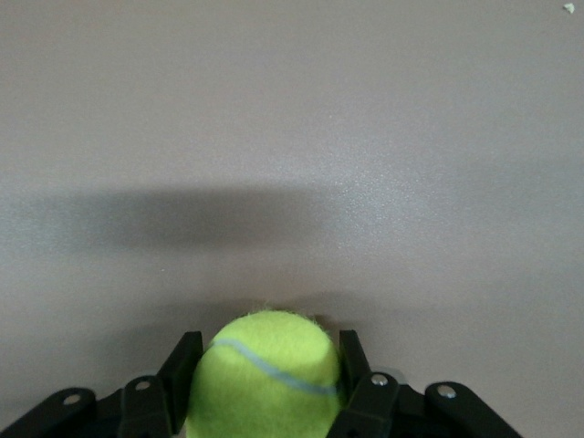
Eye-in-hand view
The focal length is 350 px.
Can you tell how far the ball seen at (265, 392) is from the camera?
11.5 centimeters, roughly.

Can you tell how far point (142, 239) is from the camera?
16.7 centimeters, roughly.

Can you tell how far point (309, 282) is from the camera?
17.1 centimeters, roughly.

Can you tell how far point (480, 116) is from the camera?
17.3 centimeters, roughly.

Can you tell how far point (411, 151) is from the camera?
17.2 centimeters, roughly.

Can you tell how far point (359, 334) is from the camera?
17.2 centimeters, roughly.

